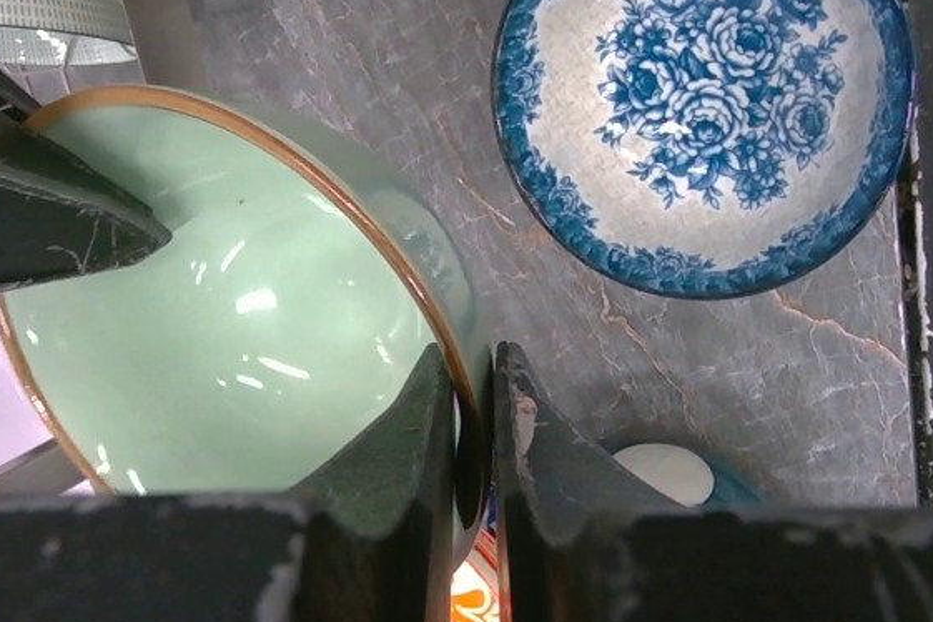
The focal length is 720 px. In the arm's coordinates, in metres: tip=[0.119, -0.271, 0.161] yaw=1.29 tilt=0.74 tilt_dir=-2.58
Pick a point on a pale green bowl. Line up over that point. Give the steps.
Pale green bowl: pixel (212, 360)
Going straight down, the gripper lands at: (689, 187)
Offset right in the image ≈ -0.071 m
Offset up in the image ≈ -0.020 m
Image right, in the arm's axes = (cos(yaw), sin(yaw)) = (cos(1.29), sin(1.29)) = (0.277, 0.961)
Image up, in the arm's axes = (-sin(yaw), cos(yaw)) = (-0.961, 0.277)
Move = offset right × image right + offset up × image up = -0.071 × (0.277, 0.961) + (-0.020) × (-0.961, 0.277) = (0.000, -0.074) m
Goal = tip + move = (0.119, -0.271) + (0.000, -0.074) = (0.119, -0.345) m
Length of the move = √(0.000² + (-0.074)²) = 0.074 m
Lined up before the move (within 0.02 m)? 0.074 ≥ 0.02, so no
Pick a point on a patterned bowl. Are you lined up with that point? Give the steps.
Patterned bowl: pixel (705, 60)
Going straight down, the gripper lands at: (689, 187)
Offset right in the image ≈ -0.001 m
Offset up in the image ≈ 0.041 m
Image right, in the arm's axes = (cos(yaw), sin(yaw)) = (cos(1.29), sin(1.29)) = (0.277, 0.961)
Image up, in the arm's axes = (-sin(yaw), cos(yaw)) = (-0.961, 0.277)
Move = offset right × image right + offset up × image up = -0.001 × (0.277, 0.961) + 0.041 × (-0.961, 0.277) = (-0.040, 0.010) m
Goal = tip + move = (0.119, -0.271) + (-0.040, 0.010) = (0.079, -0.261) m
Length of the move = √((-0.040)² + 0.010²) = 0.041 m
Lined up (within 0.02 m)? 0.041 ≥ 0.02, so no
